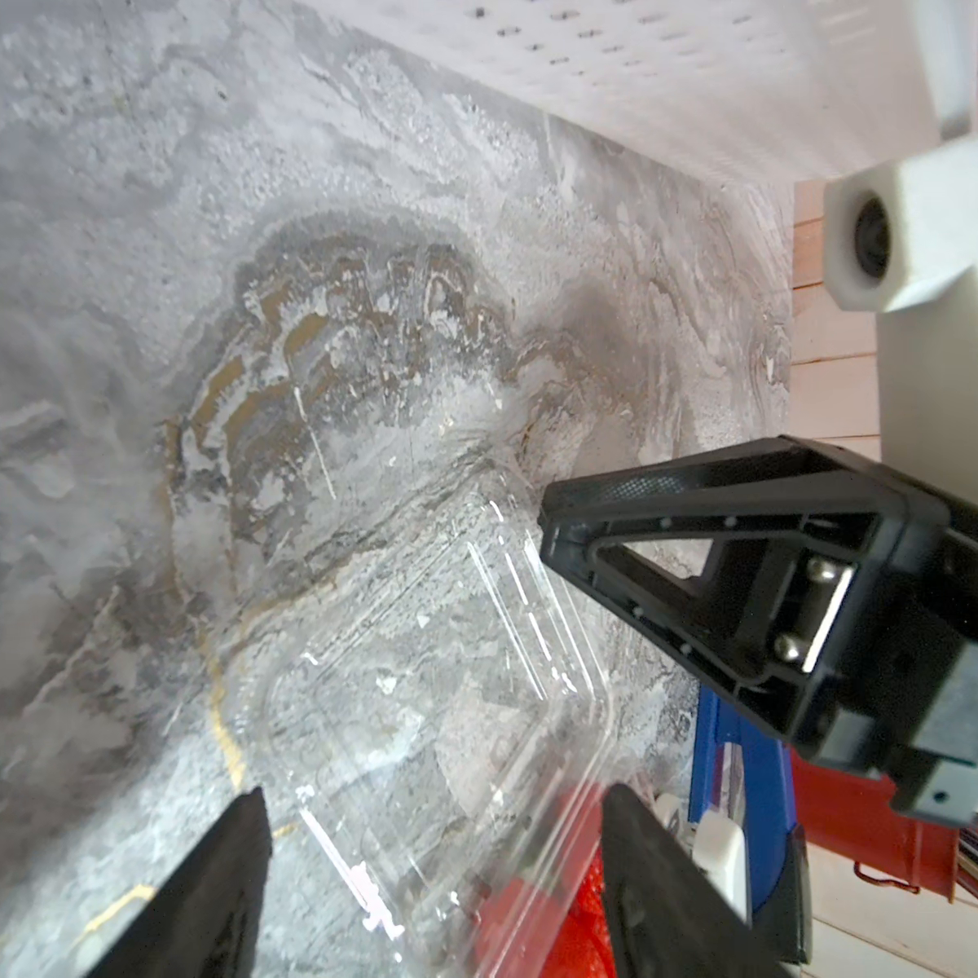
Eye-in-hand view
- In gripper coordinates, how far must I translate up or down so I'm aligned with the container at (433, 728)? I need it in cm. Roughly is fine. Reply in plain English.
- Go 4cm down.
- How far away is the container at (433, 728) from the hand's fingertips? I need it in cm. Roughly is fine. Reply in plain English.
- It's 7cm.
